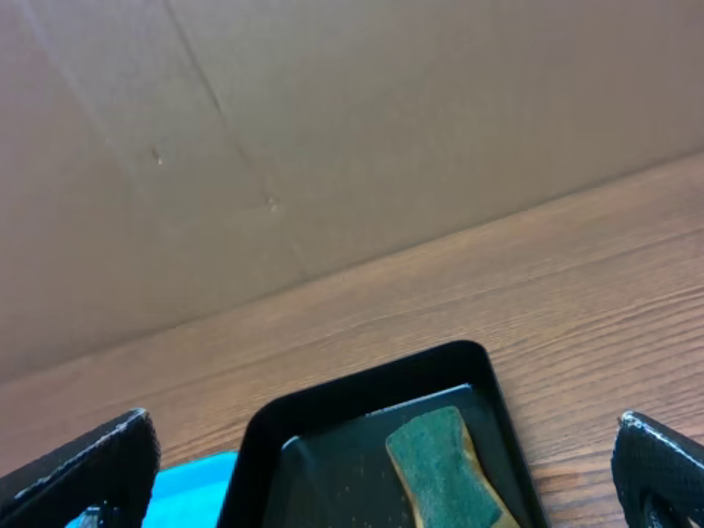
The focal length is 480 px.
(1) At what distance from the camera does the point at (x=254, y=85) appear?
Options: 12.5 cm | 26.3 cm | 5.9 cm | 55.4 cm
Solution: 55.4 cm
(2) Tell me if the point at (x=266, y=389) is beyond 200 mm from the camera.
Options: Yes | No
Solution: Yes
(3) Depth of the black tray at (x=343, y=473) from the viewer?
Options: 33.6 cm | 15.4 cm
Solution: 33.6 cm
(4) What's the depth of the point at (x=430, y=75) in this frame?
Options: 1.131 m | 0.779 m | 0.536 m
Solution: 0.536 m
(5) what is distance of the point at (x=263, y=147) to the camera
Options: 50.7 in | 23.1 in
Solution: 23.1 in
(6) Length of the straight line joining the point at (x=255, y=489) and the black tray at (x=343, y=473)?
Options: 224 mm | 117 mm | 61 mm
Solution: 61 mm
